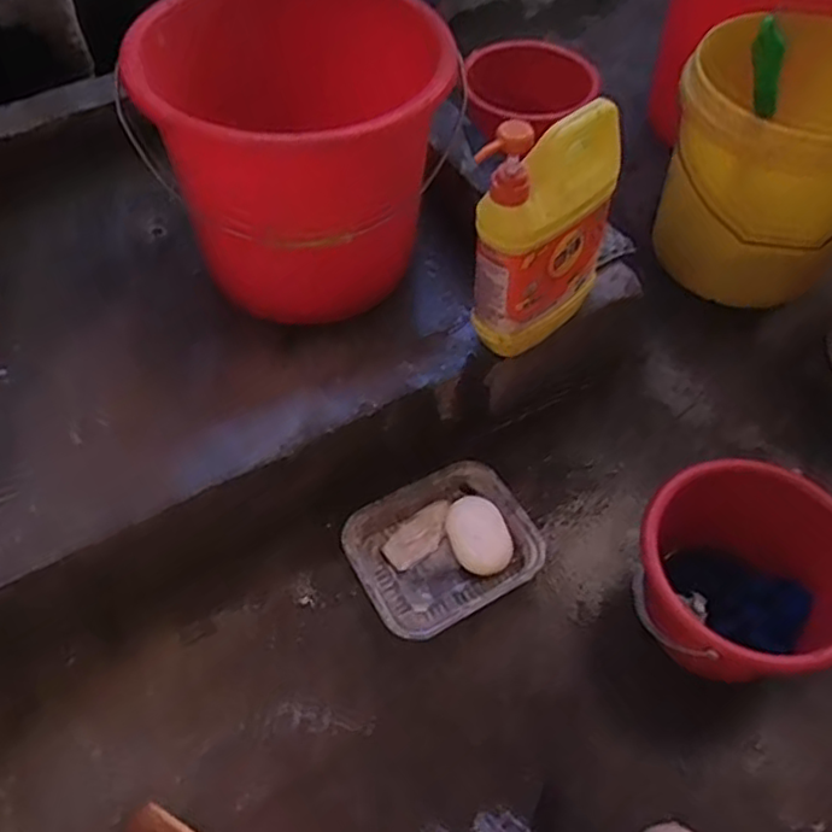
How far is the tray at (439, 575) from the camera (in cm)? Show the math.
Edges: (364, 592), (519, 502)
Actual span ≈ 18.3 cm
Span in pixels = sqrt((519 - 364)^2 + (592 - 502)^2) = 179 px
Focal length ≈ 780 px
Distance = focal length * actual span / span in pixels = 780 * 18.3 / 179 = 79.7 cm
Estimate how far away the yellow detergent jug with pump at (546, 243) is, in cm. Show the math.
Edges: (517, 119), (511, 356)
Actual span ≈ 21.8 cm
Span in pixels = sqrt((517 - 511)^2 + (356 - 119)^2) = 237 px
Distance = focal length * actual span / span in pixels = 780 * 21.8 / 237 = 71.7 cm
